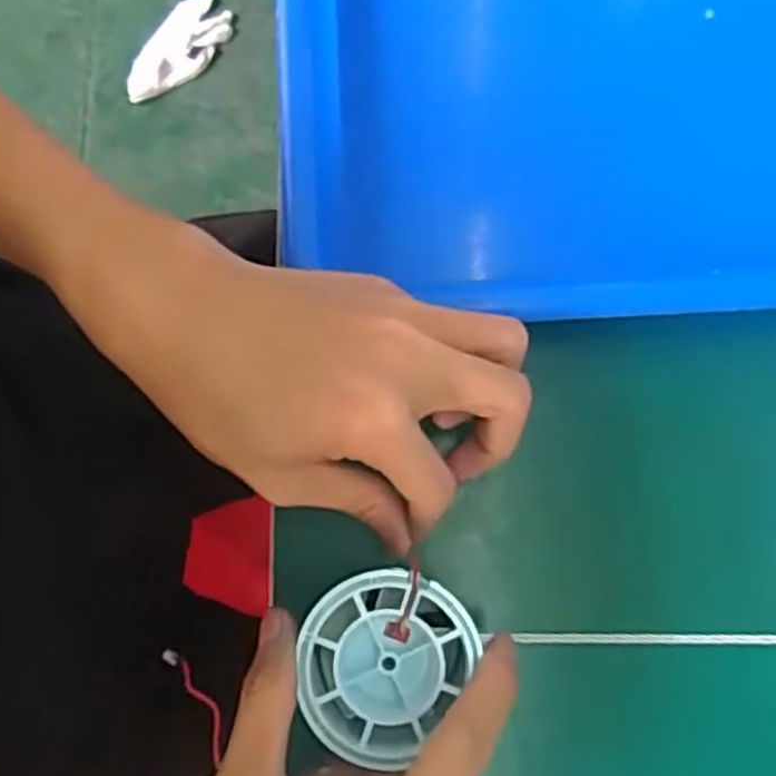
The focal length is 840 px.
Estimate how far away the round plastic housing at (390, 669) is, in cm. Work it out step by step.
Edge pixels: (437, 581), (322, 746)
Physical size ≈ 6.2 cm
Size in pixels = √((437 - 322)² + (746 - 581)²) = 201 px
Depth = focal length × physical size / size in pixels = 840 × 6.2 / 201 = 25.9 cm
